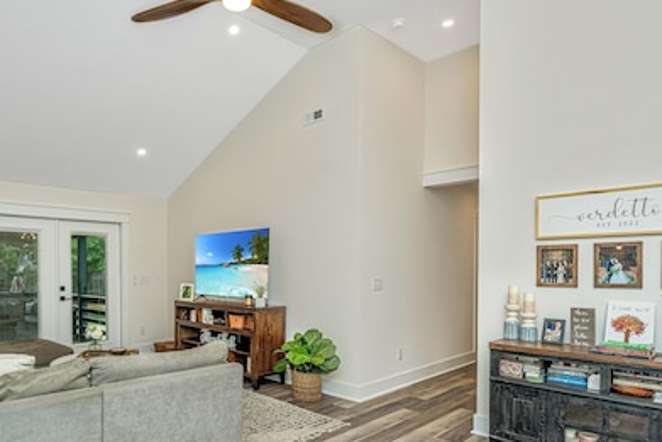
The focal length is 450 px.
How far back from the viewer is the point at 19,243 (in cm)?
503

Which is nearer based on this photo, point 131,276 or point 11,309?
point 11,309

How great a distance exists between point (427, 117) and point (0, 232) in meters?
5.15

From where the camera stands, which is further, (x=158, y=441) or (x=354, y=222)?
(x=354, y=222)

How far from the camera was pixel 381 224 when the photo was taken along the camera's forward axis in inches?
181

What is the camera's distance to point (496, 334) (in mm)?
3537

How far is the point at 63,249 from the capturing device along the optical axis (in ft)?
17.8

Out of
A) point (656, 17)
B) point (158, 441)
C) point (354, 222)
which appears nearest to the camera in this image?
point (158, 441)

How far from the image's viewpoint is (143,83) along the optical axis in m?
4.52

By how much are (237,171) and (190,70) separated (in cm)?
132

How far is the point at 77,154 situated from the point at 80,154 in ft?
0.12

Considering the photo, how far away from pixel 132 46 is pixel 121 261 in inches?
121

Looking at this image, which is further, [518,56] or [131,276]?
[131,276]

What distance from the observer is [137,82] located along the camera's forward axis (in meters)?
4.48

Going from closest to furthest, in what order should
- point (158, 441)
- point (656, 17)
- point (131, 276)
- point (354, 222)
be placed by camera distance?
point (158, 441) < point (656, 17) < point (354, 222) < point (131, 276)

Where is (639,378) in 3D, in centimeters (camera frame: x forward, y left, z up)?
(282, -173, -93)

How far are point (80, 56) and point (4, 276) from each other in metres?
2.88

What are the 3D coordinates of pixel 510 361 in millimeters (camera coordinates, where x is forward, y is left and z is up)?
(3177, -1173, -968)

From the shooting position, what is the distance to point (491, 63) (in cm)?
382

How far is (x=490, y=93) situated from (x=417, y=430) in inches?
104

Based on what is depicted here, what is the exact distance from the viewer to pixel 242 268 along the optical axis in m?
4.84

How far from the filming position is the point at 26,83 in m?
3.95

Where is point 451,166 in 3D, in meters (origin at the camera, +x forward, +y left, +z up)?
(5.12, -1.20, 0.53)
